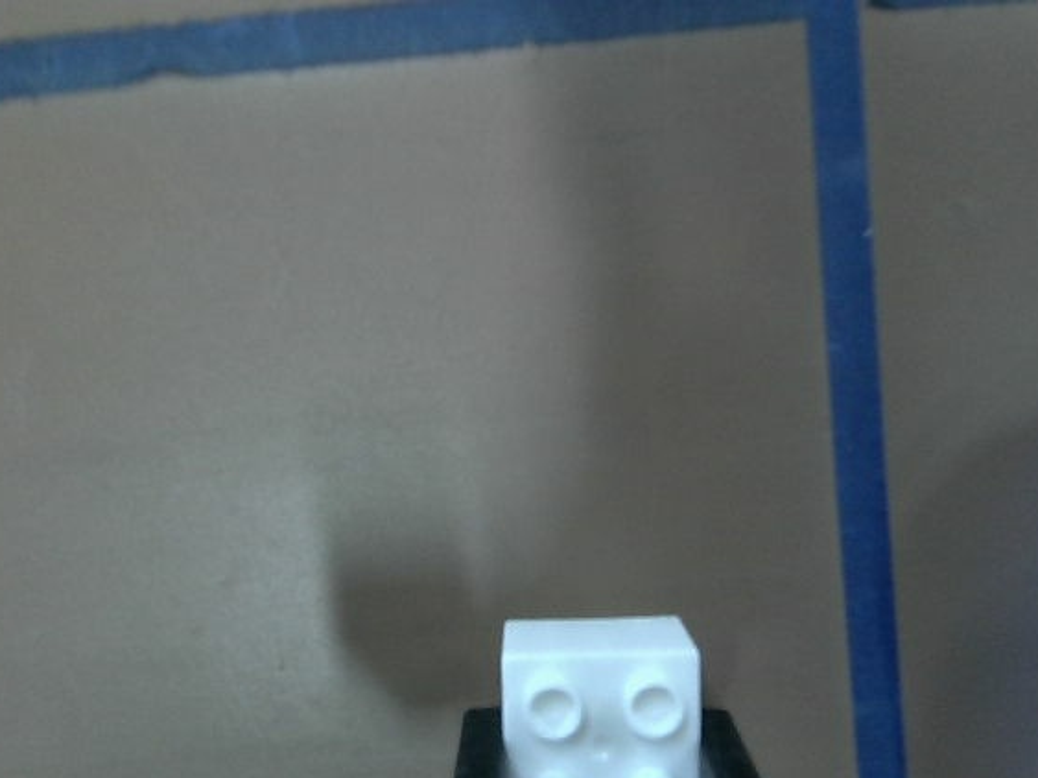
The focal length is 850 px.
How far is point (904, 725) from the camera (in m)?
0.173
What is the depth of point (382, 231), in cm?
16.1
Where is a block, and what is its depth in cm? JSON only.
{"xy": [601, 699], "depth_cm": 14.0}
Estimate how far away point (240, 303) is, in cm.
16.1
